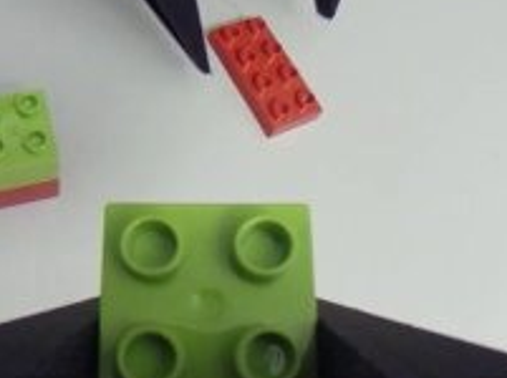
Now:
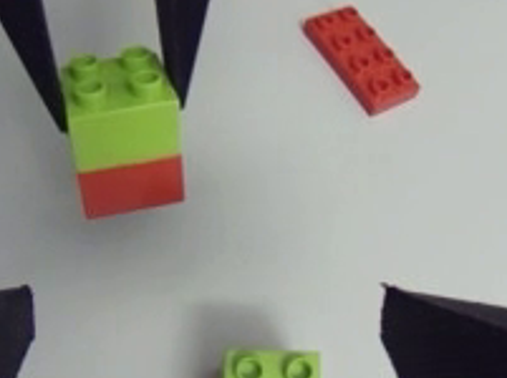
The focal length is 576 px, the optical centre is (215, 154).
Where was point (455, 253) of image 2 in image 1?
[342, 285]
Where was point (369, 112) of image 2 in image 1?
[266, 132]
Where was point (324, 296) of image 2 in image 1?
hidden
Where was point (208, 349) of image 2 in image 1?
hidden
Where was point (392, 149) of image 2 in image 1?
[287, 174]
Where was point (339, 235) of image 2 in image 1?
hidden
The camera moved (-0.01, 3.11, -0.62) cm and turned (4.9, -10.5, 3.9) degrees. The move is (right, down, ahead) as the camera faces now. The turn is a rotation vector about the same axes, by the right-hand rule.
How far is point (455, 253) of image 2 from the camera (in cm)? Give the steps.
In image 1: (342, 285)
Lens distortion: too large to triangulate
Depth ≈ 24.0 cm
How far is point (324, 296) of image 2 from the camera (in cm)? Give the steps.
In image 1: hidden, so can't triangulate
Depth ≈ 22.7 cm
